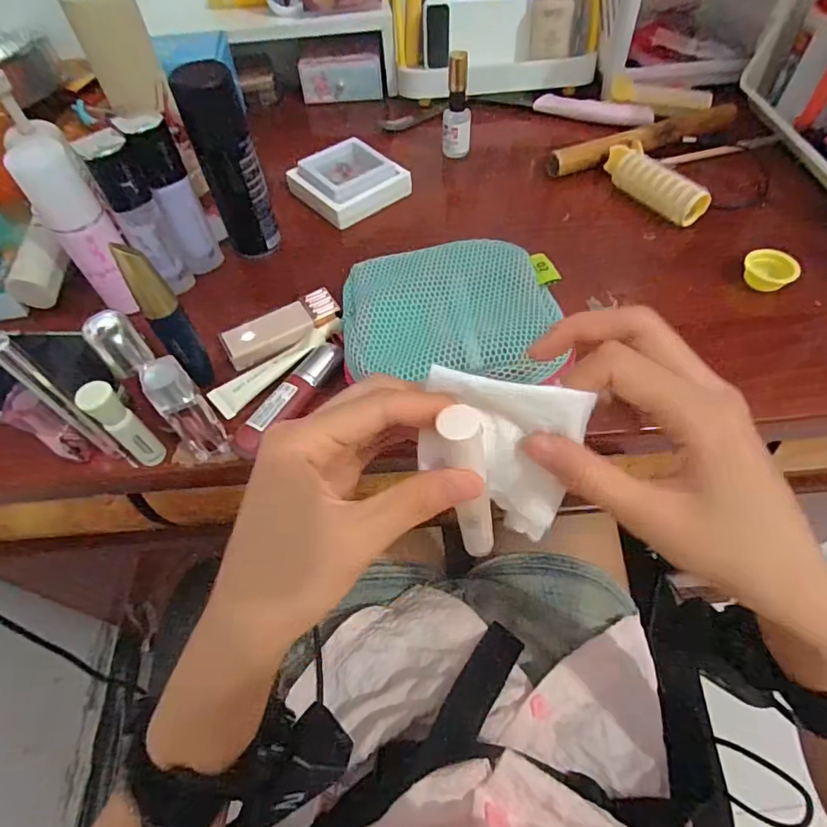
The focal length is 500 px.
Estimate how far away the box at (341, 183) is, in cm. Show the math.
Edges: (286, 172), (412, 192)
Physical size ≈ 12.4 cm
Size in the image = √((412 - 286)² + (192 - 172)²) = 128 px
Depth = focal length × physical size / size in the image = 500 × 12.4 / 128 = 48.4 cm
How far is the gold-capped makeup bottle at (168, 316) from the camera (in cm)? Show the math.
Edges: (121, 244), (207, 387)
Physical size ≈ 10.6 cm
Size in the image = √((207 - 121)² + (387 - 244)²) = 167 px
Depth = focal length × physical size / size in the image = 500 × 10.6 / 167 = 31.7 cm
